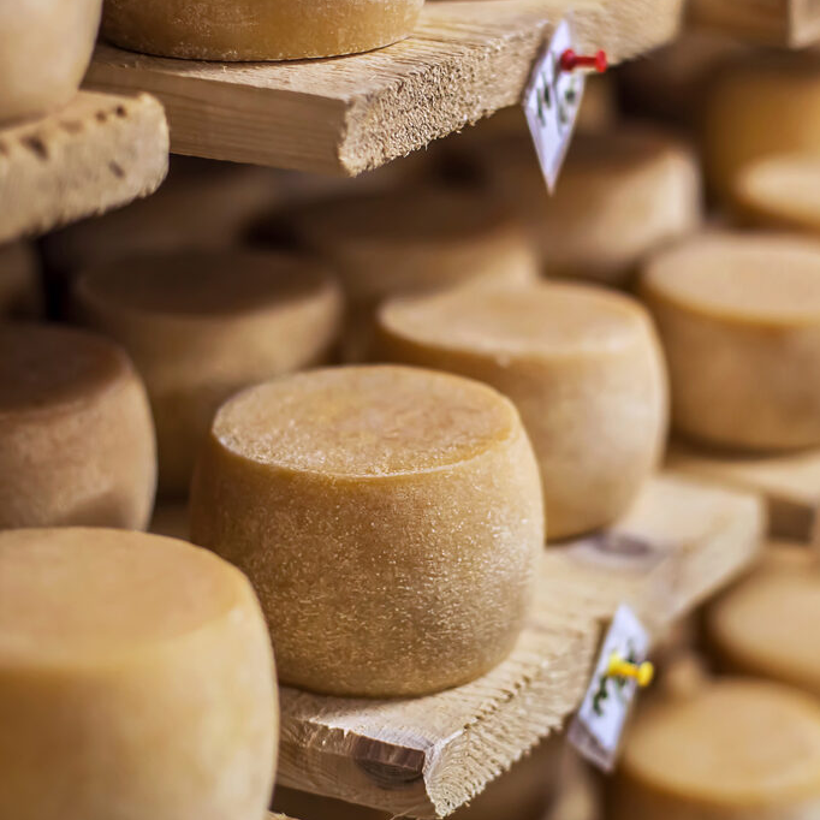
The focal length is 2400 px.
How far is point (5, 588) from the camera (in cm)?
104.6
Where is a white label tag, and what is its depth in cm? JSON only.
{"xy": [610, 691], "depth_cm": 132.4}
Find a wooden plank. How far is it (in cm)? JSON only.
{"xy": [394, 79], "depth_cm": 112.8}
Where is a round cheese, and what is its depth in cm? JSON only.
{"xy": [375, 523], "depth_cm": 115.6}
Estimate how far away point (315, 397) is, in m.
1.25
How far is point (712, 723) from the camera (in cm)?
162.7
